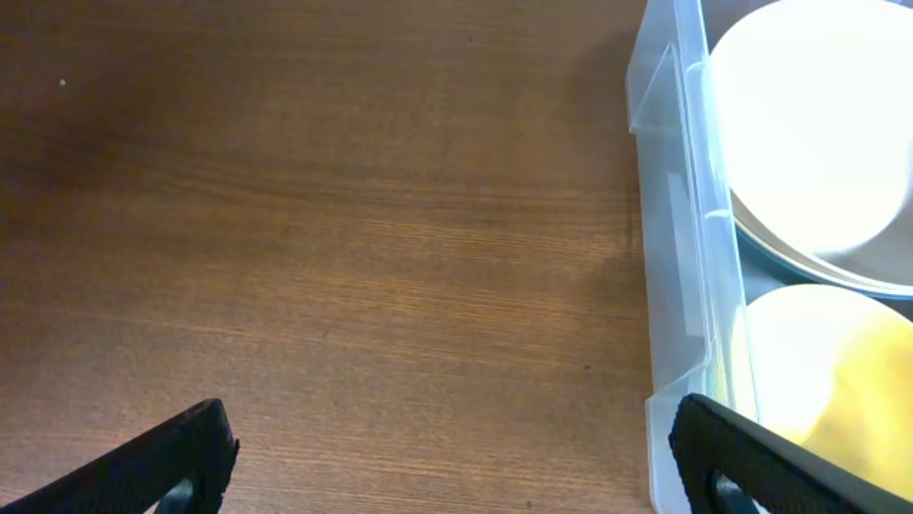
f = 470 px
**Question:** can u tell if the container near x=699, y=284 is left or right of gripper
**Answer:** right

